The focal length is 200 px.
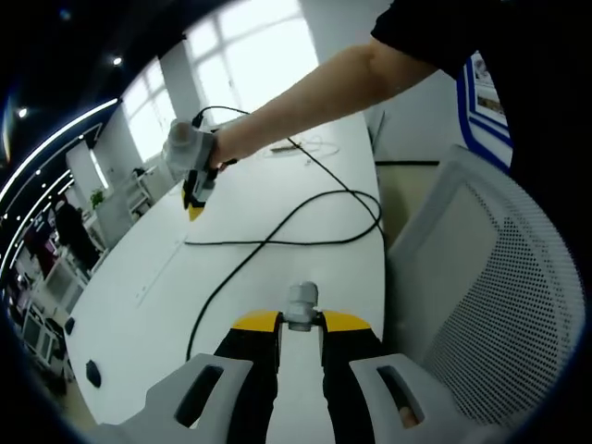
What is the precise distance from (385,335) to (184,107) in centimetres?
336.9

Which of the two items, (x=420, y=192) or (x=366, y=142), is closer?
(x=366, y=142)

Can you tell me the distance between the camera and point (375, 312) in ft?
0.868

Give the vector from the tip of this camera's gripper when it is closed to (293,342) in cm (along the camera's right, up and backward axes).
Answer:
(-1.2, -12.2, -14.1)

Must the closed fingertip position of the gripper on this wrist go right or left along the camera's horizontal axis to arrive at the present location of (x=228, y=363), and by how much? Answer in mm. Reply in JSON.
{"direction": "left", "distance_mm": 29}

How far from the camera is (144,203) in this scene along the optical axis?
2.387 m

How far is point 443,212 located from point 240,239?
43.9 cm

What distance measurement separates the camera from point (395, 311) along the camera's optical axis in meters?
0.258

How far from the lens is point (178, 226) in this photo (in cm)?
62.9

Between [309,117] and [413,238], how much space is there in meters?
0.230

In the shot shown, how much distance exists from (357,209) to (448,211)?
275 mm

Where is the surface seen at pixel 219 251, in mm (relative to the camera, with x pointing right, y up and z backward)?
(-201, -70, -463)

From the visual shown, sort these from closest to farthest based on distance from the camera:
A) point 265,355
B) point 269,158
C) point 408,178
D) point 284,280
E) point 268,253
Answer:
point 265,355 → point 284,280 → point 268,253 → point 269,158 → point 408,178

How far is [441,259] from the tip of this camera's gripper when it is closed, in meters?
0.197

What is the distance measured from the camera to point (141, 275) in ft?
1.492

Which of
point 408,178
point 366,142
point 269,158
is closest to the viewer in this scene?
point 366,142

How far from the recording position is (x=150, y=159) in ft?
9.001

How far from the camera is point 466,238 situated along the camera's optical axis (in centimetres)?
16.0

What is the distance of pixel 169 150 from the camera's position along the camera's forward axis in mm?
219

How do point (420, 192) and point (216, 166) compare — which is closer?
point (216, 166)

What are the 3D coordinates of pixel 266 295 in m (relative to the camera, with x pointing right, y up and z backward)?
(-0.059, -0.131, -0.336)

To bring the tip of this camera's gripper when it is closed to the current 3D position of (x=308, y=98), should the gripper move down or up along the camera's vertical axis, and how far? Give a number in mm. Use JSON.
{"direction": "up", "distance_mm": 207}

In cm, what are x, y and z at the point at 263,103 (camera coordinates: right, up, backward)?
(-44.6, 148.4, -206.1)

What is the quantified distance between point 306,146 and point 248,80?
1.798 m

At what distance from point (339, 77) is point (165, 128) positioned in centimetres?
358.1

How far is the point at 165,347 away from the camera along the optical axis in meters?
0.264

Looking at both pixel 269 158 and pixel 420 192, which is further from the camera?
pixel 420 192
